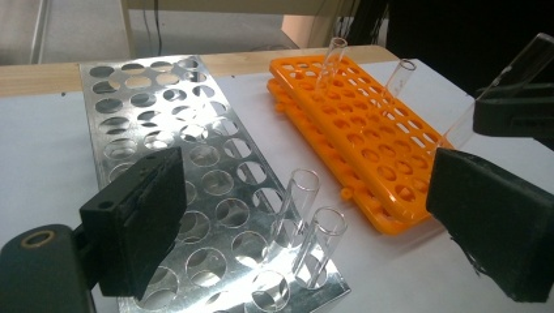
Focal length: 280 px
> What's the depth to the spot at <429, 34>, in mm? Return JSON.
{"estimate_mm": 1193}
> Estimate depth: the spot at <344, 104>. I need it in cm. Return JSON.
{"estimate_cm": 31.0}
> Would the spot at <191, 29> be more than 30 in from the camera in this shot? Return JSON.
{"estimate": true}
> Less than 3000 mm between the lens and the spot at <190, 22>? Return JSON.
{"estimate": true}
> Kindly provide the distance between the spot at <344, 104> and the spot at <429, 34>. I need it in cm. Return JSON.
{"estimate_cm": 115.2}
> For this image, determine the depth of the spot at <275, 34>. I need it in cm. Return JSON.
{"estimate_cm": 223.4}
